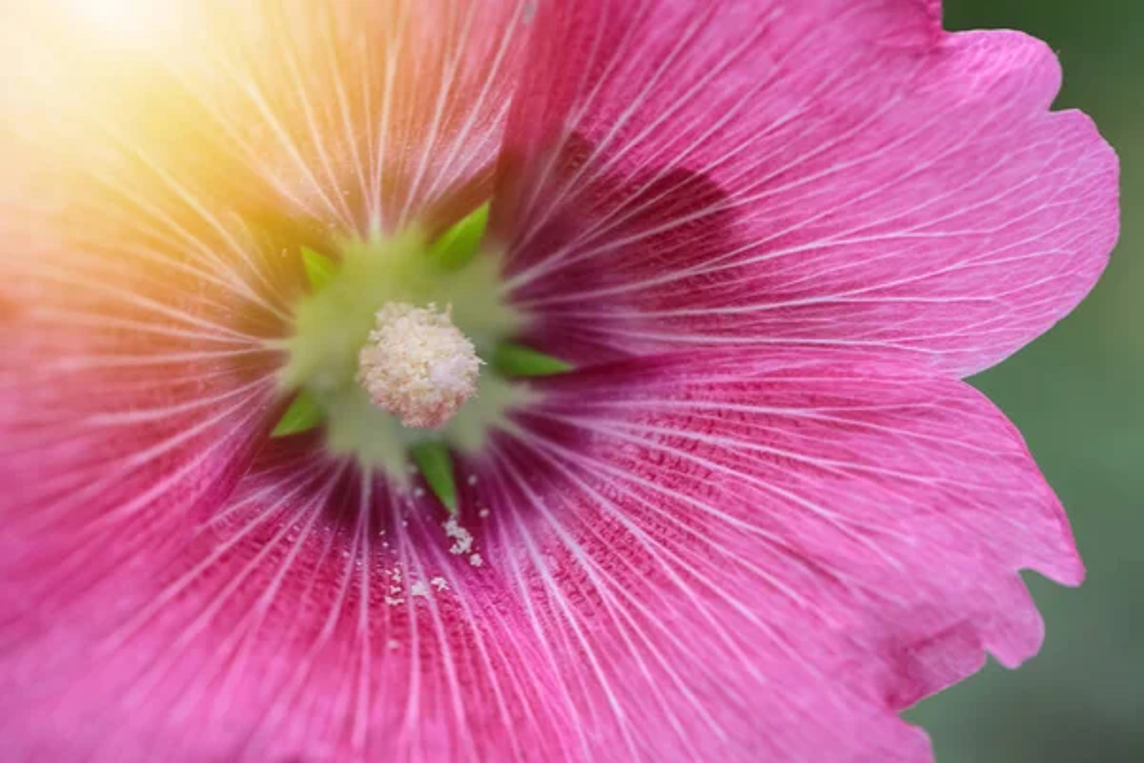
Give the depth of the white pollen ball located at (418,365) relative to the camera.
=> I'd say 147 mm.
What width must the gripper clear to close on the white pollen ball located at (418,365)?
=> About 10 mm, judging by the image.
